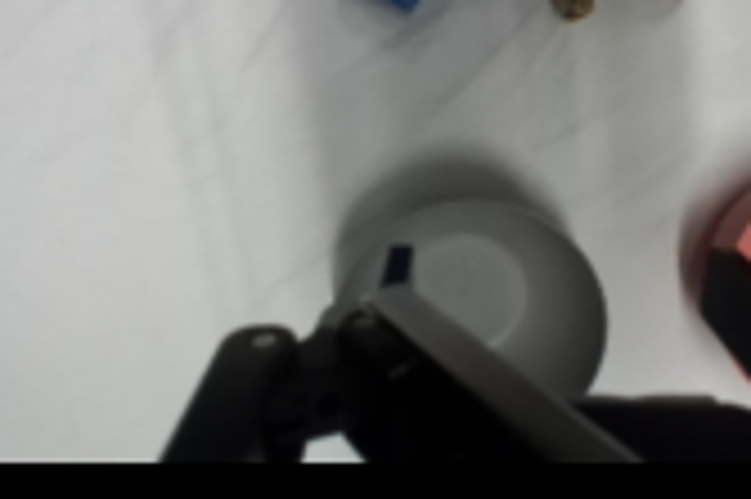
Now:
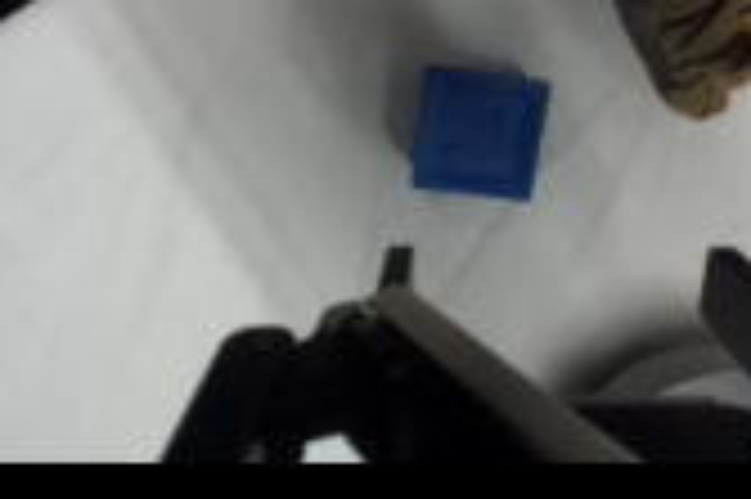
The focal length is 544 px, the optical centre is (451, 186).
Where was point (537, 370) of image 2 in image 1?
[372, 185]
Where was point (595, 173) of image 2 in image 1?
[479, 37]
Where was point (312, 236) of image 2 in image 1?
out of view
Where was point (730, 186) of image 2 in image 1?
[578, 95]
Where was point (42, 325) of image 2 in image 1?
out of view
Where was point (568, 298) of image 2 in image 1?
[420, 133]
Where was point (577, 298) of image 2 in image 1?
[427, 137]
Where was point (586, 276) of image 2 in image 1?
[441, 120]
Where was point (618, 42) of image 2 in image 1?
out of view
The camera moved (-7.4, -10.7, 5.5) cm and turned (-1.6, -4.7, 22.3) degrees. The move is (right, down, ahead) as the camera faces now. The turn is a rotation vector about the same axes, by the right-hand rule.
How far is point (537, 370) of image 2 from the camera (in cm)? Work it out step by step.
In image 1: (372, 185)
Lens distortion: small
With the camera's turn undone = (372, 185) rotated by (1.6, 4.7, -22.3) degrees = (419, 192)
Parallax in y = 192 - 370 = -178 px
Pixels from centre = 192 - 186 = 6 px
Depth = (focal length * move down - pixels from centre * move ahead) / parallax = (544 * (-10.7) - 6 * 5.5) / (-178) = (-5820.8 - 33) / (-178) = -5853.8 / (-178) = 32.9 cm
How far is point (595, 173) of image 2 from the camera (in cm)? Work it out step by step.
In image 1: (479, 37)
Lens distortion: small
With the camera's turn undone = (479, 37) rotated by (1.6, 4.7, -22.3) degrees = (461, 12)
Parallax in y = 12 - 173 = -161 px
Pixels from centre = 12 - 186 = -174 px
Depth = (focal length * move down - pixels from centre * move ahead) / parallax = (544 * (-10.7) - (-174) * 5.5) / (-161) = (-5820.8 - (-957)) / (-161) = -4863.8 / (-161) = 30.2 cm
